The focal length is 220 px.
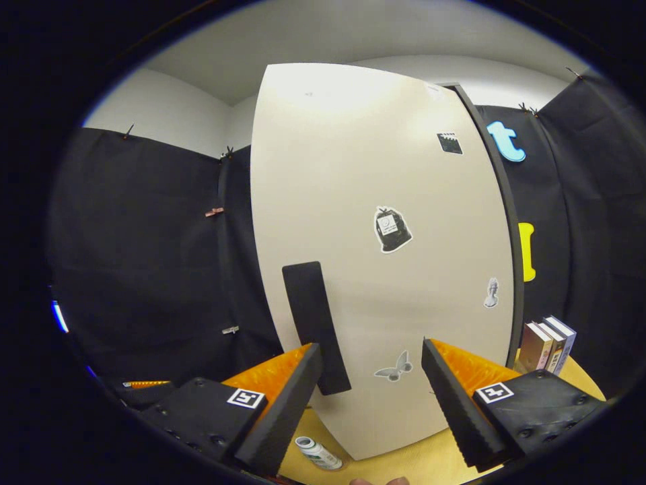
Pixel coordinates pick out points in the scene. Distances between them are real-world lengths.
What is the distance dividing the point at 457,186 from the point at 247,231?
899mm

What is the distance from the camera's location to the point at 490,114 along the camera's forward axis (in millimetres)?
622

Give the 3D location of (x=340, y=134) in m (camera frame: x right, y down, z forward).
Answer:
(0.017, -0.168, 0.262)

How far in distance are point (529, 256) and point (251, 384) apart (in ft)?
3.402

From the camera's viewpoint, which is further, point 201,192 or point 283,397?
point 201,192

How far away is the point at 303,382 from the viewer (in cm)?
10.1

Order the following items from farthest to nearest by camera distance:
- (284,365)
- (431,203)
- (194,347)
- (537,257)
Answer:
(194,347)
(537,257)
(431,203)
(284,365)

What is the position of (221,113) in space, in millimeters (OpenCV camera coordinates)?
(-737, -957, 1079)

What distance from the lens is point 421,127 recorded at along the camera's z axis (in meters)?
0.262

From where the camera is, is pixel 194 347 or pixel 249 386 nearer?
pixel 249 386

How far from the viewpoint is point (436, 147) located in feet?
0.852

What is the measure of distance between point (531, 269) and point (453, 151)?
0.815 meters

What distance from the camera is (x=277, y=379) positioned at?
0.094 m

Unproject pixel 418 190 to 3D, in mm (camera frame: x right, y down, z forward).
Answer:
(123, -80, 257)

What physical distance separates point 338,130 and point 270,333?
3.109 feet

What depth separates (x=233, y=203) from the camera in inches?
39.11

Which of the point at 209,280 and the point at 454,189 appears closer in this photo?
the point at 454,189

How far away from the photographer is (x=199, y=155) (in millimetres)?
1010

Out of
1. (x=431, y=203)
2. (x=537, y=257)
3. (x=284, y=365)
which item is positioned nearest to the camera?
(x=284, y=365)

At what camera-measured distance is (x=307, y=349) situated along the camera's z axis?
137 millimetres

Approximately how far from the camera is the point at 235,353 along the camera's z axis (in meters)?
0.892

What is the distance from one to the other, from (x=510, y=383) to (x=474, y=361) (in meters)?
0.036

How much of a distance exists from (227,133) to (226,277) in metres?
0.934
